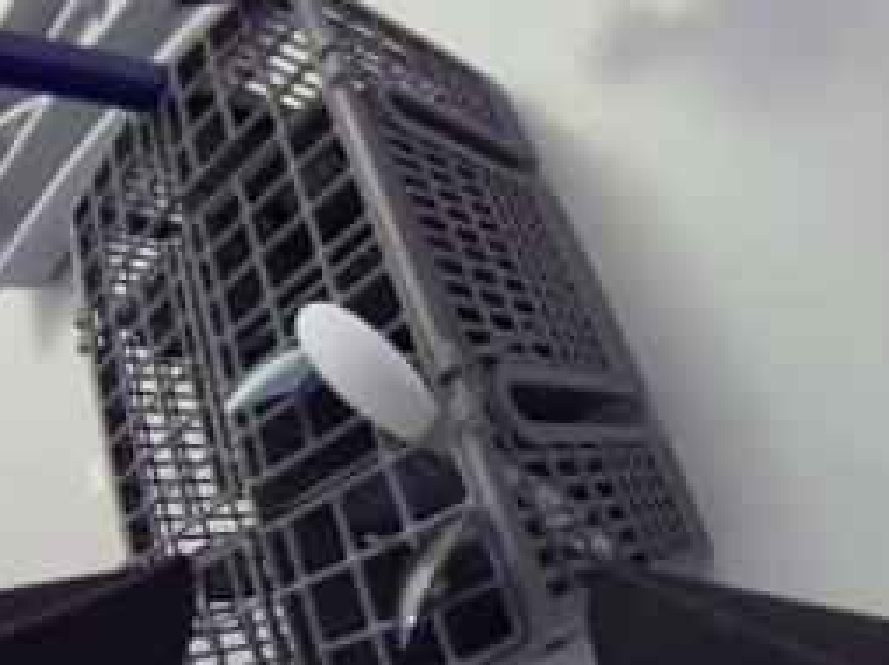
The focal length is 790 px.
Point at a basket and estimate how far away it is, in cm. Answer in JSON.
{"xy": [320, 176], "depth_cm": 20.6}
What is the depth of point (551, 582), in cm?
16.4
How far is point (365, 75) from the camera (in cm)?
21.6
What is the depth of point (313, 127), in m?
0.211
